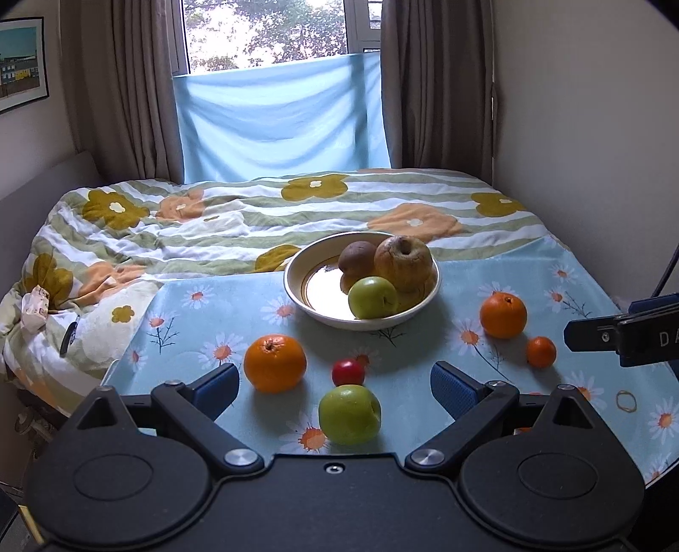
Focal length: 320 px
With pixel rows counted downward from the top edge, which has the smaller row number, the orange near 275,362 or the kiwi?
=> the kiwi
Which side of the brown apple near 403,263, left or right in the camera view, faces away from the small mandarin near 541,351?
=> left
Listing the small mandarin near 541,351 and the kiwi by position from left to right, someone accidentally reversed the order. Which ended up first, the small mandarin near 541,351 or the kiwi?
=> the small mandarin
